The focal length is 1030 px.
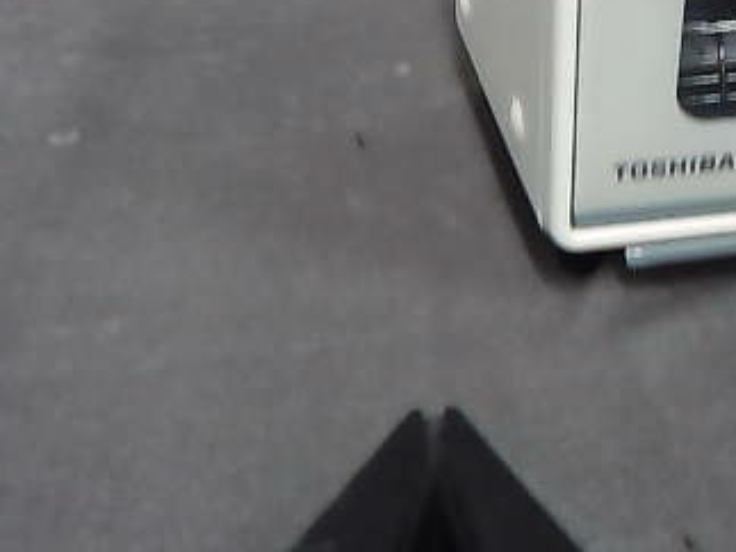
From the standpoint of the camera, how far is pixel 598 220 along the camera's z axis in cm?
35.2

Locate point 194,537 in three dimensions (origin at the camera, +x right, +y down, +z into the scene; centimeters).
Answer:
(-4.8, 7.2, 30.1)

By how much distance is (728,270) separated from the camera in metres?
0.384

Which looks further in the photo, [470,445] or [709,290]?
[709,290]

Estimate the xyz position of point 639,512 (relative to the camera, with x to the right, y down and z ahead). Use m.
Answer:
(0.077, 0.066, 0.295)

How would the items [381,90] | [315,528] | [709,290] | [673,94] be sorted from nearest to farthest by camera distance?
[315,528], [673,94], [709,290], [381,90]

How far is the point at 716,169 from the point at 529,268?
0.083 m

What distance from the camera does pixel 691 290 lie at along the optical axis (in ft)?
1.230

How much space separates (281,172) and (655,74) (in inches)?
7.96

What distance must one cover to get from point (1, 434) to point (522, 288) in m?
0.184

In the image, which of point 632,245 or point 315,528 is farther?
point 632,245

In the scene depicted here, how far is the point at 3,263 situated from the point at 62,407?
0.327ft

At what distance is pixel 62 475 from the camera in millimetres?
327

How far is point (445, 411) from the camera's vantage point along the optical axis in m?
0.334

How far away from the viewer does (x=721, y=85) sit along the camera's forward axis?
1.069 feet

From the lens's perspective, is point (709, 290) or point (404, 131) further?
point (404, 131)

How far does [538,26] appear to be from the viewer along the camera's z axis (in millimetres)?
327

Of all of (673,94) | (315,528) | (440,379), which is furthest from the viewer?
(440,379)

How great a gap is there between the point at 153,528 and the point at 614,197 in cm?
17.9

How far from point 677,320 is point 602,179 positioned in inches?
2.37

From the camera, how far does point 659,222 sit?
13.94 inches

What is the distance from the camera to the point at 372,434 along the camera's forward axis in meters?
0.329

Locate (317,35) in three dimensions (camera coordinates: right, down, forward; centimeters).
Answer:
(-3.0, -14.3, 60.7)
